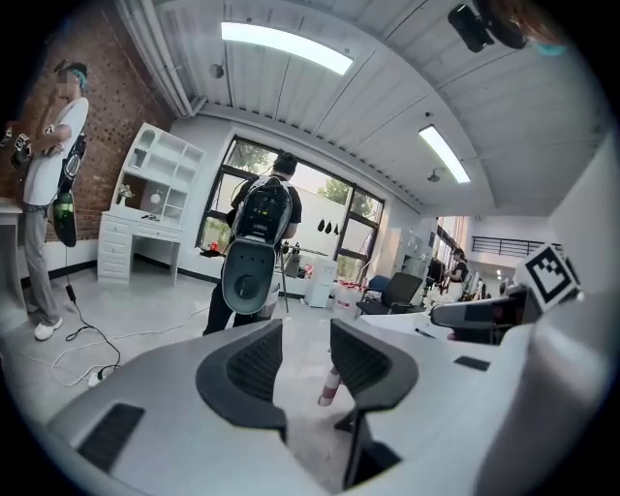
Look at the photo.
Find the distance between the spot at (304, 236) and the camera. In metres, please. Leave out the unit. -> 2.93
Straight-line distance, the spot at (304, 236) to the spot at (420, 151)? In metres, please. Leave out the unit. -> 2.61
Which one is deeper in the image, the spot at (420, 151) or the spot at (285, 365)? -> spot at (420, 151)
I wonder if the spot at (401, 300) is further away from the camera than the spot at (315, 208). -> no
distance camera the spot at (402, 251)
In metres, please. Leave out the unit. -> 2.80
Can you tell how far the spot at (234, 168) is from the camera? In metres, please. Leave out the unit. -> 2.31
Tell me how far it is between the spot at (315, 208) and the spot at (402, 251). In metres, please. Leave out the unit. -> 2.07
